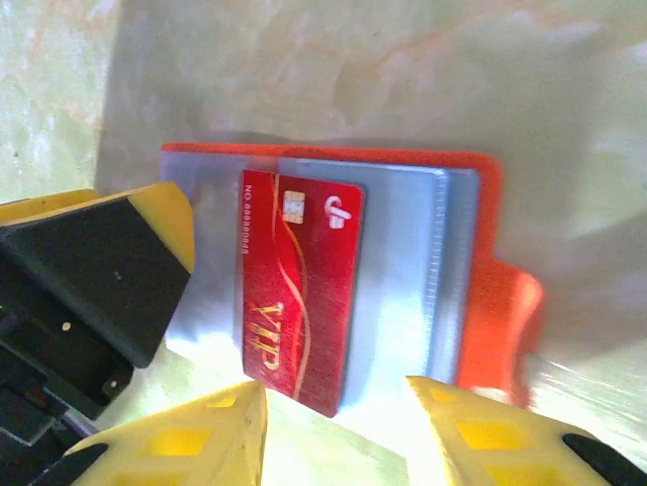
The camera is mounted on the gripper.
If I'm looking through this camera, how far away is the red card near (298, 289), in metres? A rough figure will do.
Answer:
0.14
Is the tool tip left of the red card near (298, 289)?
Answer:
No.
